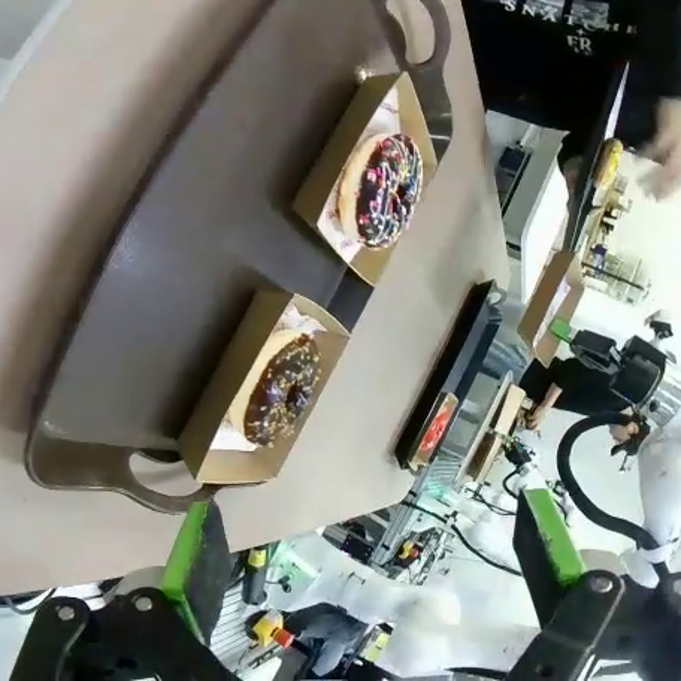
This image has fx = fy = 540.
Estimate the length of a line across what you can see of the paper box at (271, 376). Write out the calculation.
Real size: about 15.1 cm
Edges: (215, 482), (311, 302)
Size in pixels = sqrt((311 - 215)^2 + (482 - 302)^2) = 204 px
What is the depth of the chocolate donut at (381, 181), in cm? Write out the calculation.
Real size: about 8.9 cm
Edges: (361, 242), (398, 133)
Size in pixels = sqrt((398 - 361)^2 + (242 - 133)^2) = 115 px
Depth = focal length * real size / size in pixels = 540 * 8.9 / 115 = 41.8 cm
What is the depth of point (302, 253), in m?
0.40
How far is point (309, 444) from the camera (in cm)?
57.7
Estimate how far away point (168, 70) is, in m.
0.23
